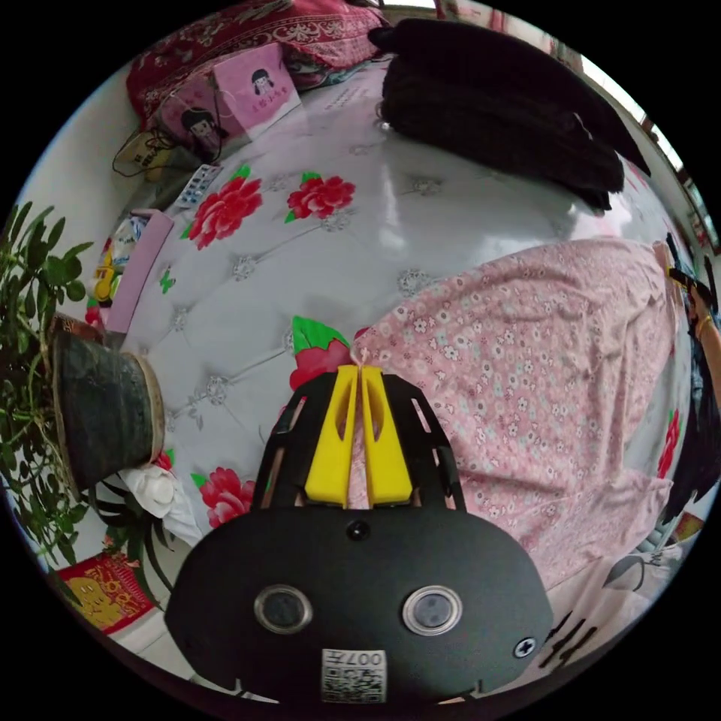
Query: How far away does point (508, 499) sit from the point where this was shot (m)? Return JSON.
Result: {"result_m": 0.173}
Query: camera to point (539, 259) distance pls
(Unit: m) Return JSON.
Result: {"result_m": 0.171}
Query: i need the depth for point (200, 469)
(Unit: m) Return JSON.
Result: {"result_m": 0.212}
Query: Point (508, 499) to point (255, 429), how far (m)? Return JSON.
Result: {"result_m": 0.288}
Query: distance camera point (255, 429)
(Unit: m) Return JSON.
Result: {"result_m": 0.204}
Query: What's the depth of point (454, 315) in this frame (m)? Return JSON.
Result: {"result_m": 0.189}
